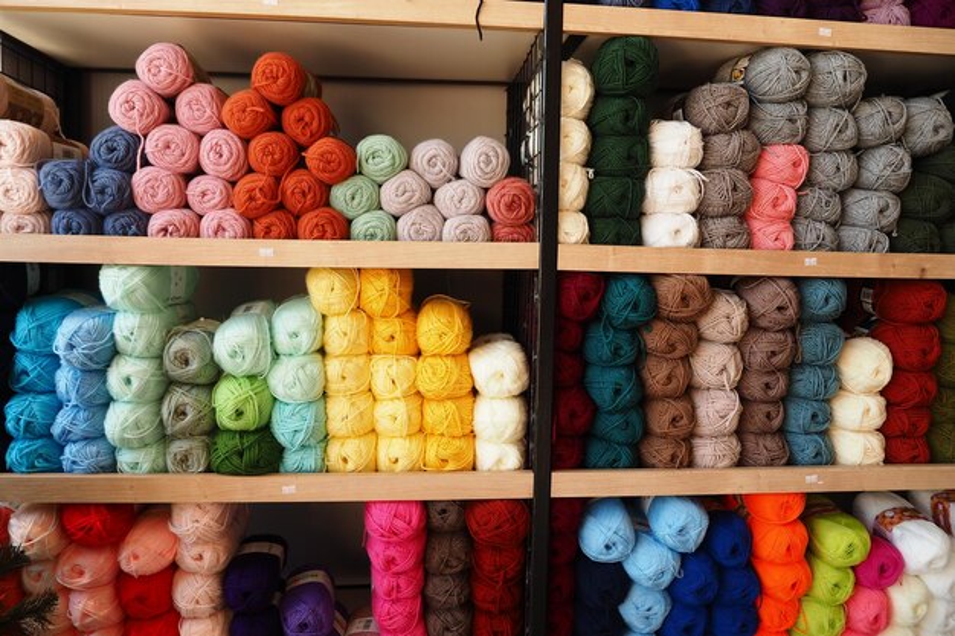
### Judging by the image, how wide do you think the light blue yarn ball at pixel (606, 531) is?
2.7 inches

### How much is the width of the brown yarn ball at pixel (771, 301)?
3.7 inches

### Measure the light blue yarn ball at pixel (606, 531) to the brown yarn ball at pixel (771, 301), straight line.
14.3 inches

